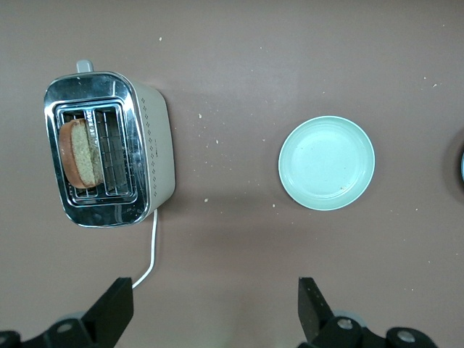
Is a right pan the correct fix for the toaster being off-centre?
no
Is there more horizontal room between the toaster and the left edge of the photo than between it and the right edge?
no
